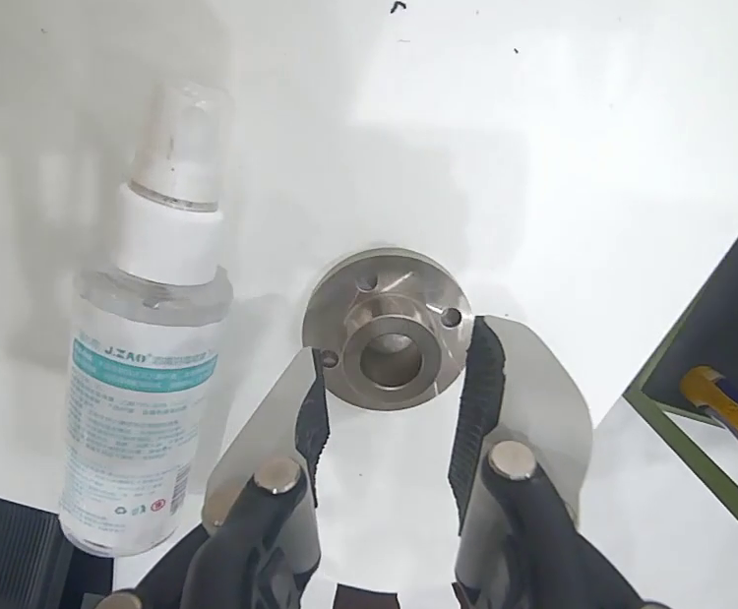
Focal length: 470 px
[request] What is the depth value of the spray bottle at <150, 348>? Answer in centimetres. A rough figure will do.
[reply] about 13 cm
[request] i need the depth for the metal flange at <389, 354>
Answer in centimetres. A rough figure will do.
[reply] about 15 cm
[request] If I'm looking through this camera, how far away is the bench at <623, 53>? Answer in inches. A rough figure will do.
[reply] about 5 in
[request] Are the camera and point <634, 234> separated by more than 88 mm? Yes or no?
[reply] yes
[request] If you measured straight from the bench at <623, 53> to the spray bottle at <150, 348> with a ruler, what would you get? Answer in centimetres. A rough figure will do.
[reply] about 15 cm
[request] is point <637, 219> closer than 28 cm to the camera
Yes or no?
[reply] yes
